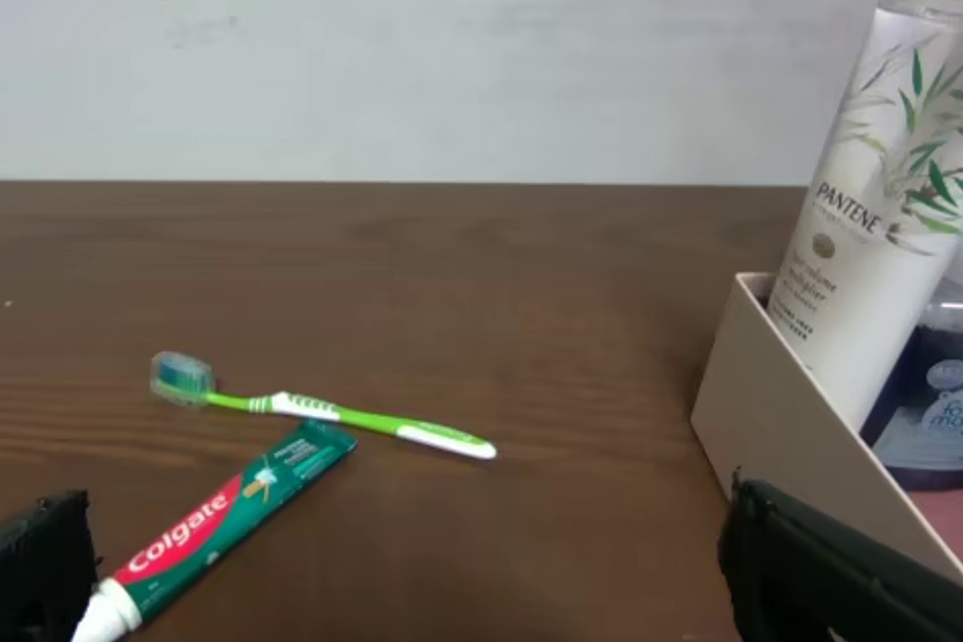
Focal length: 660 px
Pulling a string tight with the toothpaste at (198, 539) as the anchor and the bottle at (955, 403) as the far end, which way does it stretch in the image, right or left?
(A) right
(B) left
A
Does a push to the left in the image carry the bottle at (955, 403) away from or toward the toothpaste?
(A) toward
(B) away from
A
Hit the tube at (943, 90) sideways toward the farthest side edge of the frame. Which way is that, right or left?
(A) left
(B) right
A
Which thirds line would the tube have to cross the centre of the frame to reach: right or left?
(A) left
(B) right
A
